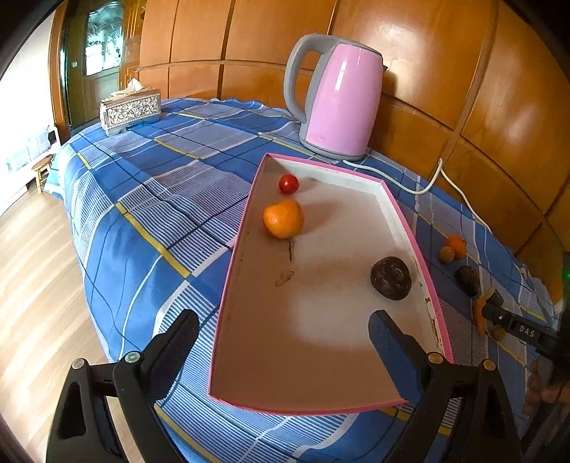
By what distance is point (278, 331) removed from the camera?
159 millimetres

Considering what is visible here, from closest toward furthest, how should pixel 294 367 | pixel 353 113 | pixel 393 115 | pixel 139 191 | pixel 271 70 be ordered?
pixel 294 367 → pixel 139 191 → pixel 353 113 → pixel 393 115 → pixel 271 70

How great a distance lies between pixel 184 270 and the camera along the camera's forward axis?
183mm

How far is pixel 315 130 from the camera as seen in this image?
1.219ft

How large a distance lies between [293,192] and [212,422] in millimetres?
282

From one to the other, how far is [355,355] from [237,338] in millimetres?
94

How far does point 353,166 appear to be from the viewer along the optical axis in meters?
0.391

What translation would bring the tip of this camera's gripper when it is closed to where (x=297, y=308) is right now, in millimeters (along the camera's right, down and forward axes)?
(12, 15, 45)

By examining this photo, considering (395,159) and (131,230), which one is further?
(395,159)

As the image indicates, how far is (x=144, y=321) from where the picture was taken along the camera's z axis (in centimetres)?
16.5

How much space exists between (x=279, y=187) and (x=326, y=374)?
0.731 ft

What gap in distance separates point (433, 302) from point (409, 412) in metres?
0.107

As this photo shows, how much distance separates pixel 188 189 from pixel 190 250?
0.347 ft

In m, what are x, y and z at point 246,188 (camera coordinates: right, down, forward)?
(-0.049, -0.079, 0.280)

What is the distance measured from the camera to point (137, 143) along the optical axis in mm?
354

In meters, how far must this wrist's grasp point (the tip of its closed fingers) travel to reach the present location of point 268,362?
0.049

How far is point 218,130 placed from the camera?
0.423 meters

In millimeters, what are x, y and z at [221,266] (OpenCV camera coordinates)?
(-55, 16, 189)

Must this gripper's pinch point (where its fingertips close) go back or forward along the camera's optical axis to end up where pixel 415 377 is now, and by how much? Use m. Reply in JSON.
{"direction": "back", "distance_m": 0.071}

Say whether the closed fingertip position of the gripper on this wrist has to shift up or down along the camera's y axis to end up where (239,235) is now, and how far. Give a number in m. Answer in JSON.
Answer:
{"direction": "up", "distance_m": 0.045}

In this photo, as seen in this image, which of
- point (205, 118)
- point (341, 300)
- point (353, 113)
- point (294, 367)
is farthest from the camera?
point (205, 118)

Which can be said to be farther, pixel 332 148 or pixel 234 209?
pixel 332 148

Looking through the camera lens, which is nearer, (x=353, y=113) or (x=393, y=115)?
(x=353, y=113)

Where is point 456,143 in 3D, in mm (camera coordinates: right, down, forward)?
(434, -262, 371)

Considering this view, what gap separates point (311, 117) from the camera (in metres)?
0.361

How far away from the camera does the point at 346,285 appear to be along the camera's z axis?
20.0 centimetres

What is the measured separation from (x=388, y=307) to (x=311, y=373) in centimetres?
10.1
